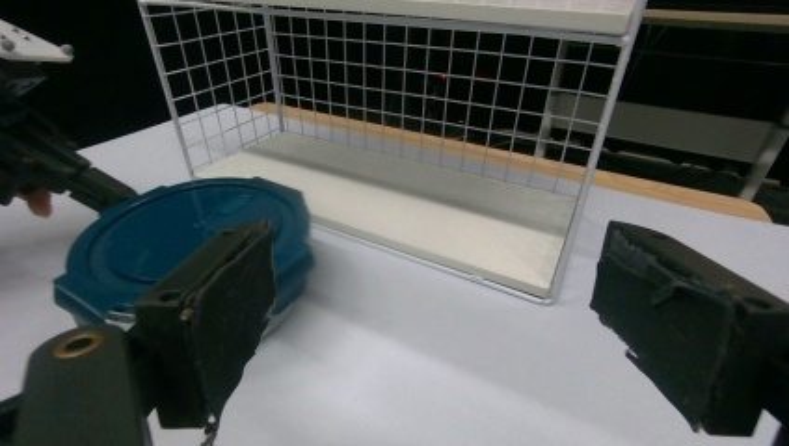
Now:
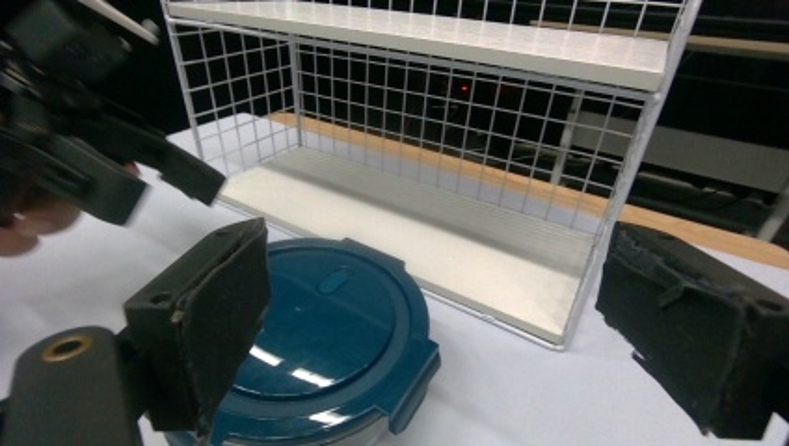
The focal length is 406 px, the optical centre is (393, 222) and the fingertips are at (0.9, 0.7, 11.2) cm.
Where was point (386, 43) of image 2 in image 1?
[361, 7]
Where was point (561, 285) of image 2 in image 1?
[546, 244]
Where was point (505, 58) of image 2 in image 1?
[480, 13]
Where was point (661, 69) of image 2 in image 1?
[628, 12]
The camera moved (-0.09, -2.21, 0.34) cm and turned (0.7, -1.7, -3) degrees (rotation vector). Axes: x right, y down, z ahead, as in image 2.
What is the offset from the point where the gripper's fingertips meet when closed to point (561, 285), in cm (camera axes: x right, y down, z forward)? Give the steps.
Same point in image 1: (546, 244)
Lens distortion: small
Without the rotation = (546, 244) rotated by (-0.7, 1.7, 3) degrees = (559, 258)
Disparity in y = 258 - 285 = -27 px
Pixels from centre = 258 - 222 = 36 px
Depth = (focal length × move down - pixels from centre × move ahead) / disparity = (406 × (-2.21) - 36 × 0.34) / (-27) = (-897.26 - 12.24) / (-27) = -909.5 / (-27) = 33.7 cm
Right of the camera = (x - centre x) × depth / focal length = (561 - 393) × 33.7 / 406 = 13.9 cm
Down from the camera = (y - centre y) × depth / focal length = (285 - 222) × 33.7 / 406 = 5.2 cm
From the fingertips = (right, down, depth) - fingertips = (13.9, 5.2, 33.7) - (0.9, 0.7, 11.2) = (13.0, 4.5, 22.5) cm
Would closing now pinch that exact spot? no
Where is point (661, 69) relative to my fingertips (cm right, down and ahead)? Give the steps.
Same point in image 1: (628, 12)
Lens distortion: small
Without the rotation = (628, 12) rotated by (-0.7, 1.7, 3) degrees = (654, 28)
Disparity in y = 28 - 69 = -41 px
Pixels from centre = 28 - 222 = -194 px
Depth = (focal length × move down - pixels from centre × move ahead) / disparity = (406 × (-2.21) - (-194) × 0.34) / (-41) = (-897.26 - (-65.96)) / (-41) = -831.3 / (-41) = 20.3 cm
Right of the camera = (x - centre x) × depth / focal length = (661 - 393) × 20.3 / 406 = 13.4 cm
Down from the camera = (y - centre y) × depth / focal length = (69 - 222) × 20.3 / 406 = -7.7 cm
From the fingertips = (right, down, depth) - fingertips = (13.4, -7.7, 20.3) - (0.9, 0.7, 11.2) = (12.5, -8.4, 9.1) cm
Would closing now pinch that exact spot? no
